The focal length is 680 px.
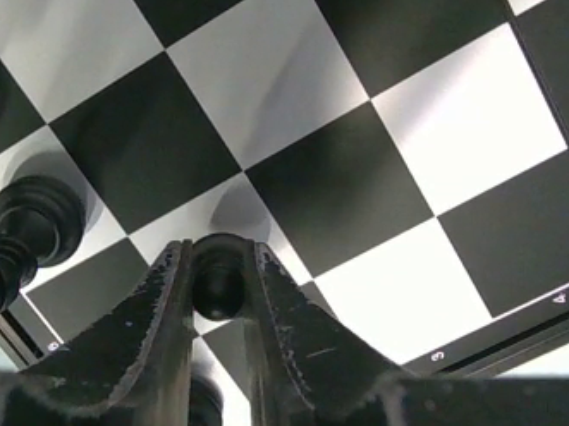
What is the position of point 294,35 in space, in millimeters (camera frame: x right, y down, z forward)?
(2, -41, 155)

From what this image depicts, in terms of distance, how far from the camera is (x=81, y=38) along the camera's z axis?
6.02 inches

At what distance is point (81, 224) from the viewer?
168 mm

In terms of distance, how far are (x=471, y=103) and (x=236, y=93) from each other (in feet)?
0.184

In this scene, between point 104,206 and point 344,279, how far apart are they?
0.215 ft

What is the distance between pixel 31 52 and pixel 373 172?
8.8cm

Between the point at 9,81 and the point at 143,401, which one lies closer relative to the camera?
the point at 143,401

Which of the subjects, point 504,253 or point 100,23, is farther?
point 504,253

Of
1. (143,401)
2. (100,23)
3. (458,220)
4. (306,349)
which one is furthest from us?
(458,220)

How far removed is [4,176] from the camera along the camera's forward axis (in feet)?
0.545

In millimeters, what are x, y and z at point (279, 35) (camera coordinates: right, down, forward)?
(-1, -41, 155)

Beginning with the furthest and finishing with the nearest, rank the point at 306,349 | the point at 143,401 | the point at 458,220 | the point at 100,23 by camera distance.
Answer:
1. the point at 458,220
2. the point at 100,23
3. the point at 306,349
4. the point at 143,401

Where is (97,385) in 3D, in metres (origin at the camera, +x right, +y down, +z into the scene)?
(-0.020, 0.019, 0.072)

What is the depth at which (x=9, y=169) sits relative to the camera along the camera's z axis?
0.543 feet

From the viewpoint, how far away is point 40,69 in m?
0.155

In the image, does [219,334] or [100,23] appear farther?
[219,334]

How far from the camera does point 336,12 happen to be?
0.153 metres

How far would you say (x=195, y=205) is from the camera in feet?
0.559

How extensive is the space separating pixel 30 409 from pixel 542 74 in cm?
15.1

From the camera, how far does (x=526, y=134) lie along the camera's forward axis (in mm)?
166

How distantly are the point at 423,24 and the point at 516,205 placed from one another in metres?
0.052

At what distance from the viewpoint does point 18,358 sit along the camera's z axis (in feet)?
0.613

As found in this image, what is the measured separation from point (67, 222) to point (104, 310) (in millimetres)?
32
